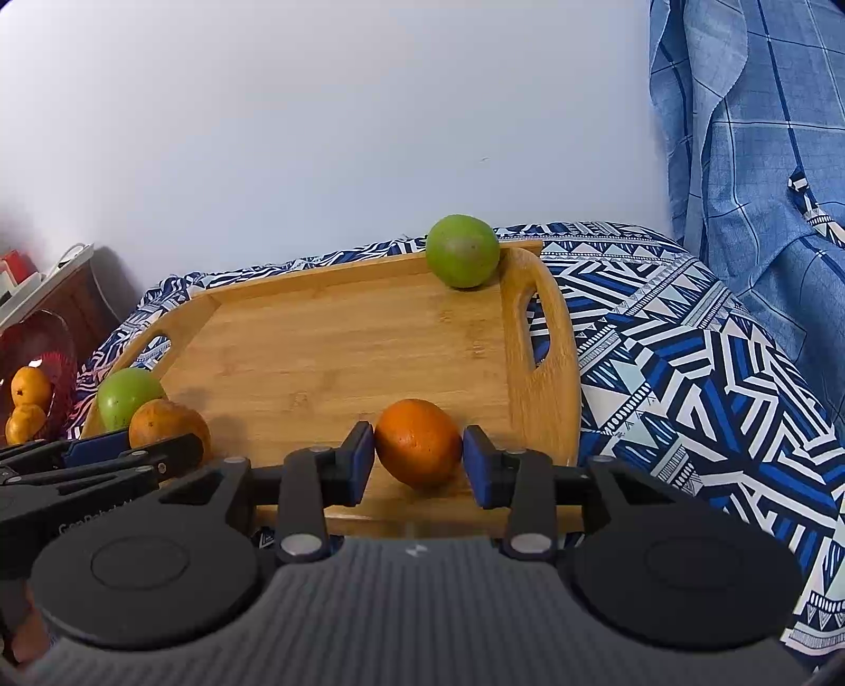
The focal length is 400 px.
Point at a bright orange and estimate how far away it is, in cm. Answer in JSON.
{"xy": [418, 440], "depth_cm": 13.7}
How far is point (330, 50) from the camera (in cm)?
38.2
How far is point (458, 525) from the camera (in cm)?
14.1
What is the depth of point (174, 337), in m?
0.337
